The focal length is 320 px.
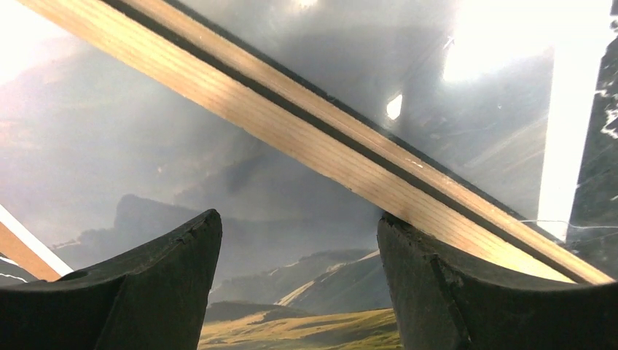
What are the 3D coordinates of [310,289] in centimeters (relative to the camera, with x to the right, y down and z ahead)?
(0.5, 6.8, 19.4)

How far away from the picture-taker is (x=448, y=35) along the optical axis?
10.3 centimetres

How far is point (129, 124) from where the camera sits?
145 mm

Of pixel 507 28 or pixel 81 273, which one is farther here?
pixel 507 28

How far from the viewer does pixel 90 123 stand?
0.486 ft

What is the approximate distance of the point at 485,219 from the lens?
0.425 feet

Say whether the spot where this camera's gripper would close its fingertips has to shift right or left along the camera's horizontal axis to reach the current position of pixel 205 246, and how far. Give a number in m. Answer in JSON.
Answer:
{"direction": "left", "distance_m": 0.036}

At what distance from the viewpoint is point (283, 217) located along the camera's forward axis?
0.529 ft

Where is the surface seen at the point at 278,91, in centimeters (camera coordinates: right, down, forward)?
(-0.9, -3.1, 11.3)

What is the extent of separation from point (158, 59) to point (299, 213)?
3.56 inches

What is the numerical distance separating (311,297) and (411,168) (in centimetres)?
11.6

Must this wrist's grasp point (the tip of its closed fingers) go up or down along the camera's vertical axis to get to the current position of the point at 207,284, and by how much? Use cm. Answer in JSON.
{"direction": "down", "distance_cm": 2.5}

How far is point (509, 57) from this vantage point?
10.5 centimetres

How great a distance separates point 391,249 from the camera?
126mm

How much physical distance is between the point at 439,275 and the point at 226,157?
100 mm

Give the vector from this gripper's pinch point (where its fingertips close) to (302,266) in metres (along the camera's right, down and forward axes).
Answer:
(0.002, 0.034, 0.034)

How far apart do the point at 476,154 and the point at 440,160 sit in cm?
1.4

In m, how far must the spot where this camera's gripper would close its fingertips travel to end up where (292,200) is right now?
0.008

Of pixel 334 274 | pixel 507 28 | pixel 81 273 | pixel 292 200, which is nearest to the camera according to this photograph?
pixel 81 273

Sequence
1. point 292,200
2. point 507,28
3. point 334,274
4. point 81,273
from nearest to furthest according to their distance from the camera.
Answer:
point 81,273 → point 507,28 → point 292,200 → point 334,274

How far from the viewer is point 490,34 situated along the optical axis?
0.332 ft

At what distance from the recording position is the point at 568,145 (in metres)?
0.12

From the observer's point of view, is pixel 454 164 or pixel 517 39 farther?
pixel 454 164

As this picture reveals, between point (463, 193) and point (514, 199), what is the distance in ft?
0.08

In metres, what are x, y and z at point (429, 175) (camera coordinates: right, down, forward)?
(0.051, -0.001, 0.127)

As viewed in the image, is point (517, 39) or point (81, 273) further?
point (517, 39)

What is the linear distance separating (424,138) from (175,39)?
98mm
